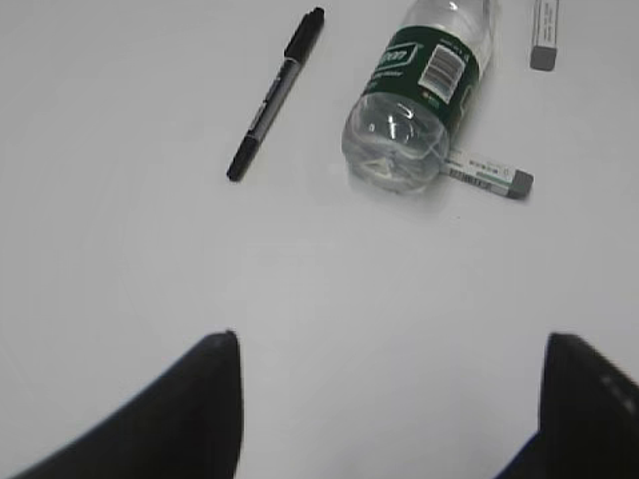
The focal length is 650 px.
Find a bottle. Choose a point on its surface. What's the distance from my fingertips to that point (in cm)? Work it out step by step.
Where the fingertips would meet: pixel (389, 398), depth ≈ 12.0 cm
Bottle: pixel (408, 111), depth ≈ 34.7 cm
Ahead = object depth - fingertip depth = 34.7 - 12.0 = 22.7 cm
Right of the fingertips ≈ 1.5 cm
Down from the fingertips ≈ -8.5 cm
Straight-line distance = sqrt(ahead^2 + right^2 + down^2) = sqrt(22.7^2 + 1.5^2 + (-8.5)^2) = 24.3 cm
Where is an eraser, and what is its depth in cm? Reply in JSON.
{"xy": [544, 34], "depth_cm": 43.5}
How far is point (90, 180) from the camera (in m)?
0.38
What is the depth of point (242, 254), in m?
0.36
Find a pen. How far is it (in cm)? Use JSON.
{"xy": [296, 54], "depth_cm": 42.2}
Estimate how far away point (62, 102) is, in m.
0.41
